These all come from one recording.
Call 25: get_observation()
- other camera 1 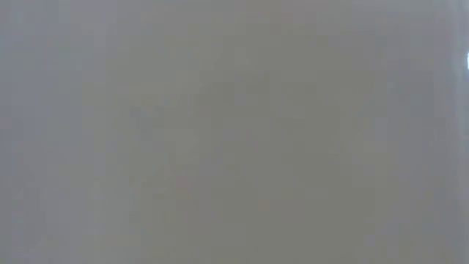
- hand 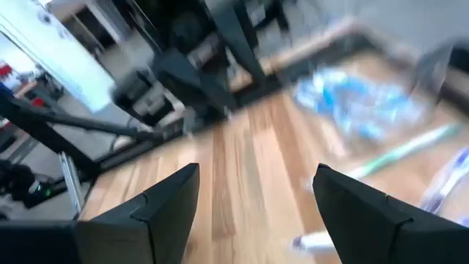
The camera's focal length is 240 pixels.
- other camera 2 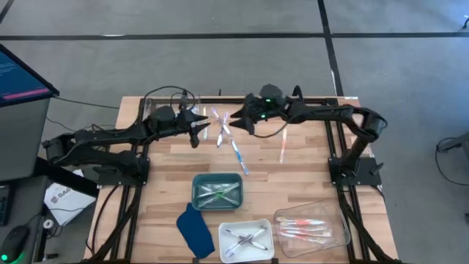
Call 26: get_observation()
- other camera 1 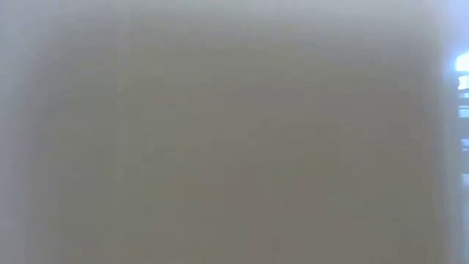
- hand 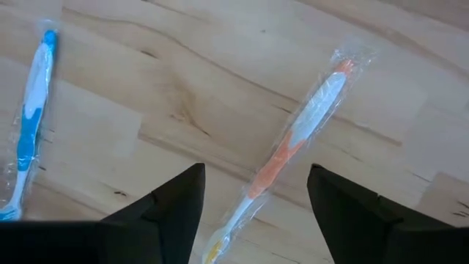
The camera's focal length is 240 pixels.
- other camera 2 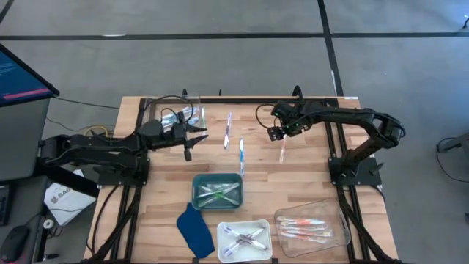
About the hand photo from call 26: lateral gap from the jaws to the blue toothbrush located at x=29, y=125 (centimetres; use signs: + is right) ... -18.2
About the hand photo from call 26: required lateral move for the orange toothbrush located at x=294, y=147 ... right
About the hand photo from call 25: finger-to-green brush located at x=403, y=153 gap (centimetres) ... 27.2
